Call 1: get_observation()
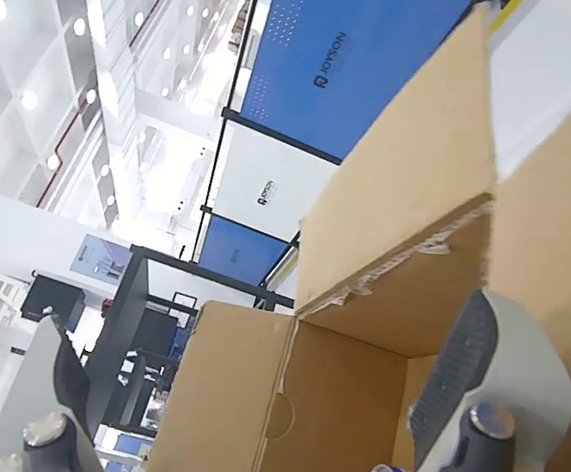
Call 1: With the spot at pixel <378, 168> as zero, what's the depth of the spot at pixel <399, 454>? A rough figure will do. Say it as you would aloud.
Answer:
Eleven centimetres.
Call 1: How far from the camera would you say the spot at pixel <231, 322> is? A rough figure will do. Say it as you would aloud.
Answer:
Forty-six centimetres.
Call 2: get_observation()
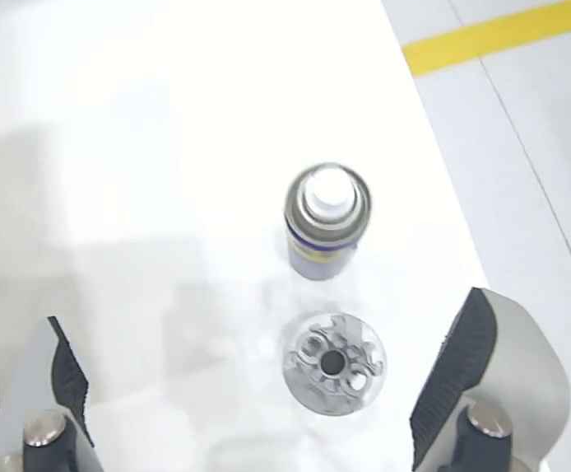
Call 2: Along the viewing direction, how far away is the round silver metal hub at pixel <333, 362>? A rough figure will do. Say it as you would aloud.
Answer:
Twenty-two centimetres.
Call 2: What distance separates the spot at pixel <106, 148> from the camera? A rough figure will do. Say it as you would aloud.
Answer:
Thirty-two centimetres.
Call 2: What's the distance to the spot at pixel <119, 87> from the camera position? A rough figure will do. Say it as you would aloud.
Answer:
Thirty-three centimetres.
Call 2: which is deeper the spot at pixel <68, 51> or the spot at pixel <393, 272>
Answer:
The spot at pixel <68, 51>.
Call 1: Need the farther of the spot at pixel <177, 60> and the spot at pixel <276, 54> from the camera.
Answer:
The spot at pixel <177, 60>.
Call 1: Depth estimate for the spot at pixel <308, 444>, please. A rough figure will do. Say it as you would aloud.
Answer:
Forty centimetres.
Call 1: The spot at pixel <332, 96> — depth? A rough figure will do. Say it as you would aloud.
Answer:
Two hundred eighty-two centimetres.
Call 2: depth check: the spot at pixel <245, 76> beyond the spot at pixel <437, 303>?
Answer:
Yes.
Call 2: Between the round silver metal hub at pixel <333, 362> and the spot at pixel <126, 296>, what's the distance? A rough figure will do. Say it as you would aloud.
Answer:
Sixteen centimetres.
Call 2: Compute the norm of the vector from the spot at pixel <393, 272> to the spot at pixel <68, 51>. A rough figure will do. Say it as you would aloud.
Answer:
Thirty-three centimetres.
